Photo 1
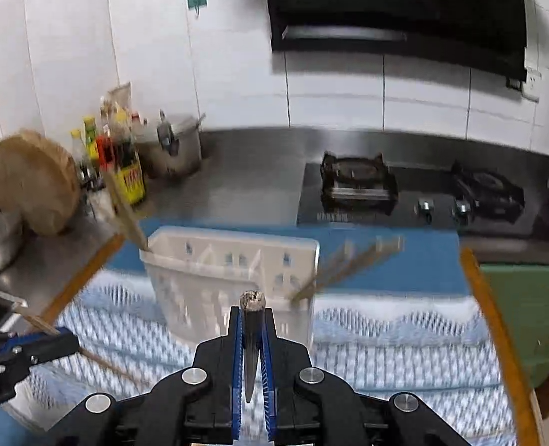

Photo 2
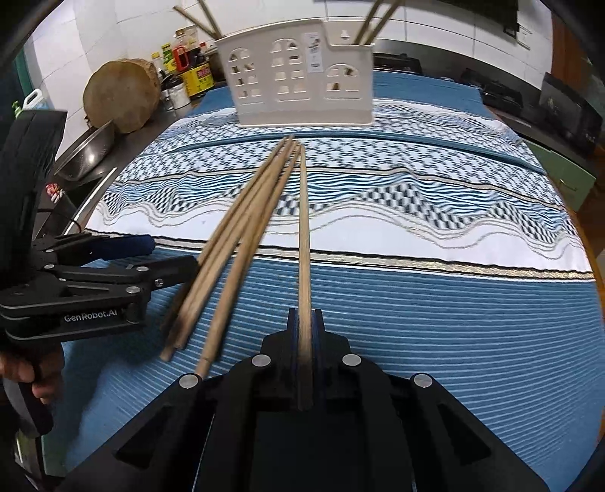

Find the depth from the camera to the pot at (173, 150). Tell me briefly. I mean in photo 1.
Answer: About 80.0 centimeters from the camera.
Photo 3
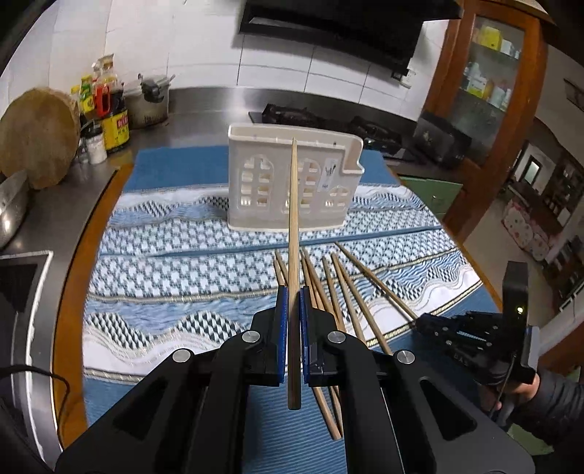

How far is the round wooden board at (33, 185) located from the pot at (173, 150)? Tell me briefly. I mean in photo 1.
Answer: Around 40.7 centimeters.
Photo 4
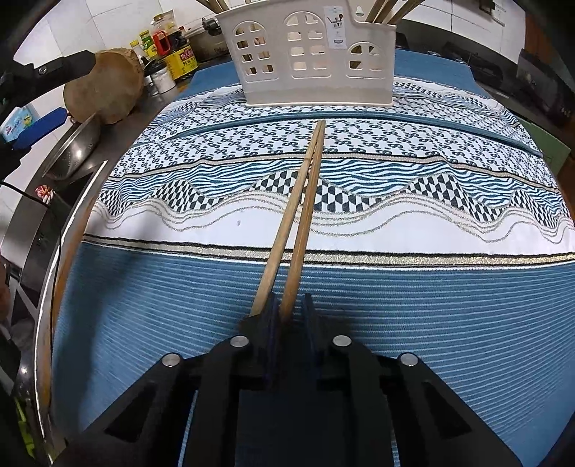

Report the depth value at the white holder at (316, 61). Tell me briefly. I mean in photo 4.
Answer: Around 17.6 centimeters.
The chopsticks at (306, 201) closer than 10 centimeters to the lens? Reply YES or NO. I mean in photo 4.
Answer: NO
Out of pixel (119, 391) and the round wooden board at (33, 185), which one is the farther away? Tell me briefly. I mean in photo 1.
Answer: The more distant is the round wooden board at (33, 185).
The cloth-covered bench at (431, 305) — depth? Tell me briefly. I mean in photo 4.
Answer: It's roughly 11.2 centimeters from the lens.
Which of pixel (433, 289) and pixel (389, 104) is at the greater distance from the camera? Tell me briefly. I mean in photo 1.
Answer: I'd go with pixel (389, 104).
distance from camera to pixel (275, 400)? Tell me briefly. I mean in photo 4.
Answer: 10.3 centimeters, roughly.
